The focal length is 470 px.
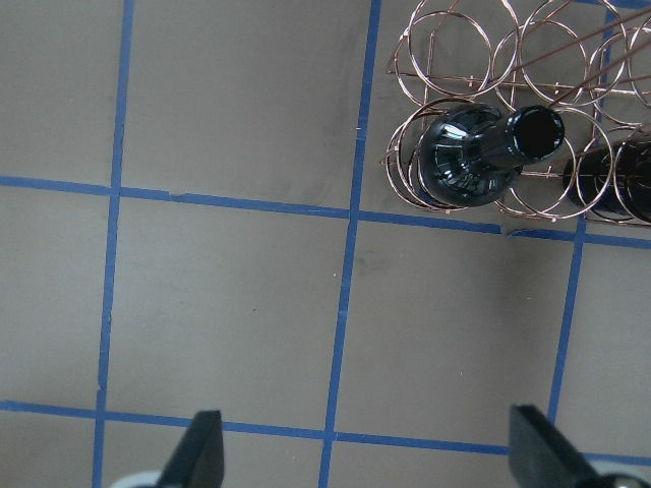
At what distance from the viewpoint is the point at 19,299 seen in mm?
489

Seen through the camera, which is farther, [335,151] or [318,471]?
[318,471]

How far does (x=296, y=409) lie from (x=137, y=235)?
0.248 meters

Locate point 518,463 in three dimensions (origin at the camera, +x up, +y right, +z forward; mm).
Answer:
(-66, 55, 139)

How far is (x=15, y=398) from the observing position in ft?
1.636

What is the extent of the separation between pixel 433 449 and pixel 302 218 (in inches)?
11.39

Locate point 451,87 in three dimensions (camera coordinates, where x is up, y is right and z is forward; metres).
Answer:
(0.155, 0.121, 0.475)

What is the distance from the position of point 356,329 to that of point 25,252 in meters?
0.352

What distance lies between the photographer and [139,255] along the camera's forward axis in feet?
1.595

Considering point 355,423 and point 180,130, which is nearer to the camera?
point 180,130

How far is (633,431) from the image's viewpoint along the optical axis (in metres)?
0.512

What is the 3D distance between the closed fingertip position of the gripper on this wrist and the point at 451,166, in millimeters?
196

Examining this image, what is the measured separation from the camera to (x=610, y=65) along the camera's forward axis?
18.25 inches

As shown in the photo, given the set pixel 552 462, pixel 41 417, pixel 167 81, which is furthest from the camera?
pixel 41 417

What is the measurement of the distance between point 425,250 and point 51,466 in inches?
18.36

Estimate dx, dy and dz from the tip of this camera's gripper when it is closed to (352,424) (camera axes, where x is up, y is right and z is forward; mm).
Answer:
(-138, 12, 347)

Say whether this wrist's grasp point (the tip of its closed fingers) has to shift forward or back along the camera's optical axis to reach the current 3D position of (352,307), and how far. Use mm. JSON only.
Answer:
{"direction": "forward", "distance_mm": 335}

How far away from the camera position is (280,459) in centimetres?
50.9

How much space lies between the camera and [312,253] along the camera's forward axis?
0.488m

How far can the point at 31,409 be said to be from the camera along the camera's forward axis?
0.500 m

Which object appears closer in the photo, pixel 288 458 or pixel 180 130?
pixel 180 130

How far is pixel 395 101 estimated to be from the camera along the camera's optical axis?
476mm

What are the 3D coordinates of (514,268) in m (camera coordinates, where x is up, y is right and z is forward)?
(-0.030, 0.192, 0.493)

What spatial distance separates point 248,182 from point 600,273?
381 mm

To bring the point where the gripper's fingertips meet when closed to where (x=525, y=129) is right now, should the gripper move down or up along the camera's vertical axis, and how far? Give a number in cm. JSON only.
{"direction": "up", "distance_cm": 11.4}

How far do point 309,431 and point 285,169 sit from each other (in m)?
0.281

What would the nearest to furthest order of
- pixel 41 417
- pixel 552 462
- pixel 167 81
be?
pixel 552 462 → pixel 167 81 → pixel 41 417
